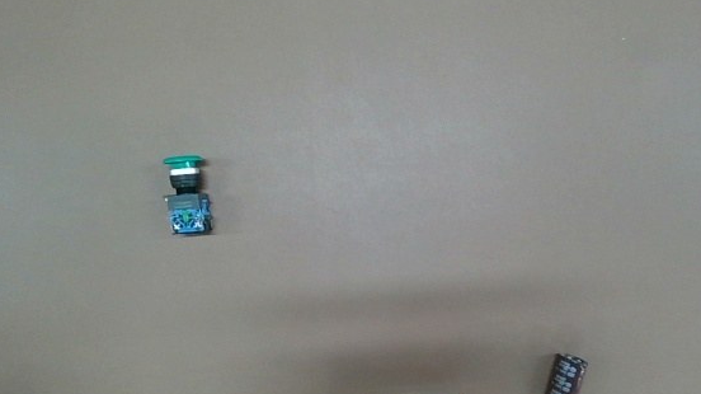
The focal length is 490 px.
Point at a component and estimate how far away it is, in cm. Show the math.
Location: (191, 217)
Opposite edges: (182, 155), (192, 234)
Size in the image = sqrt((192 - 182)^2 + (234 - 155)^2) = 80 px
Real size: about 8.1 cm
Distance from the camera = focal length * real size / size in the image = 490 * 8.1 / 80 = 49.6 cm
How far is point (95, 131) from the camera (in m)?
0.517
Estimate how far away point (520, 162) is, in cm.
51.7
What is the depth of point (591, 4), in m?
0.503
